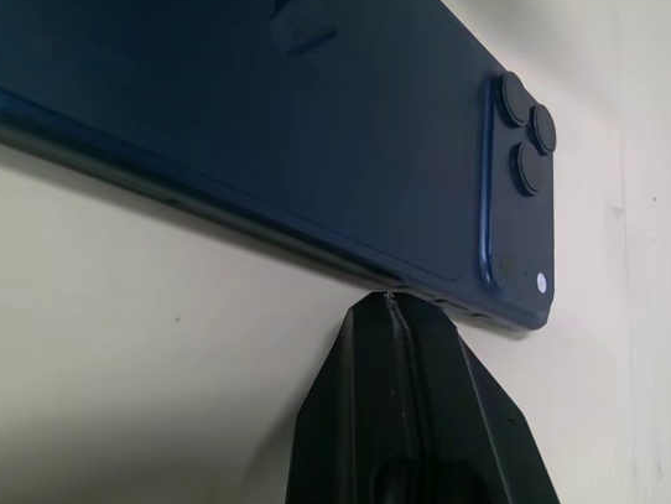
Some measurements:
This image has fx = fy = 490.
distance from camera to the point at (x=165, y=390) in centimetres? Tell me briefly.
Close to 7.4 centimetres.
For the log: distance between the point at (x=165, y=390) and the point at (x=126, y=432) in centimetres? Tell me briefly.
Around 0.8 centimetres, point to point.
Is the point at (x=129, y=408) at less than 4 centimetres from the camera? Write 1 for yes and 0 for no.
0
